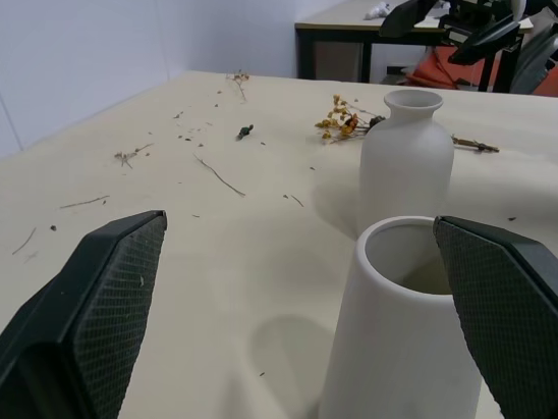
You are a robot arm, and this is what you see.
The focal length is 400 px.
So how far away from us is the surface at [114, 184] in this picture, in centimeters? Roughly is fine. Leave out the unit. -> 51
So how far away from us is the surface at [296, 297] in this picture, in centimeters? Roughly is fine. Leave out the unit. -> 33
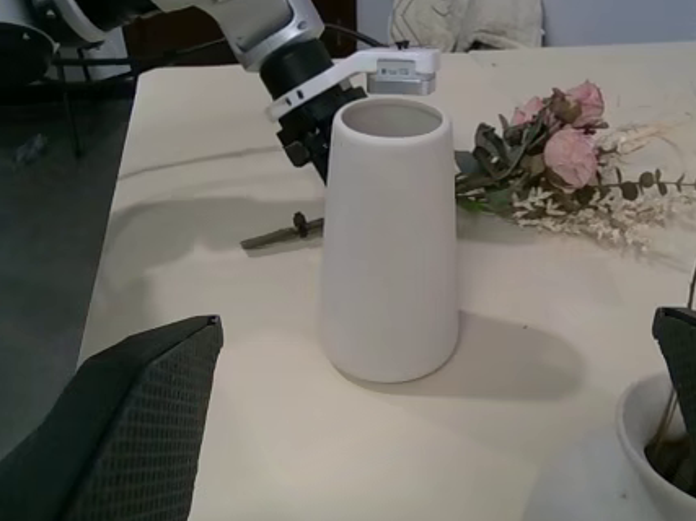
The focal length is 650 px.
So how far away from us is the surface at [421, 510] in this picture, in centimeters? Roughly is fine. Leave out the unit. -> 29
So how far away from us is the surface at [96, 300] in this picture, in centimeters? Roughly is fine. Leave out the unit. -> 42
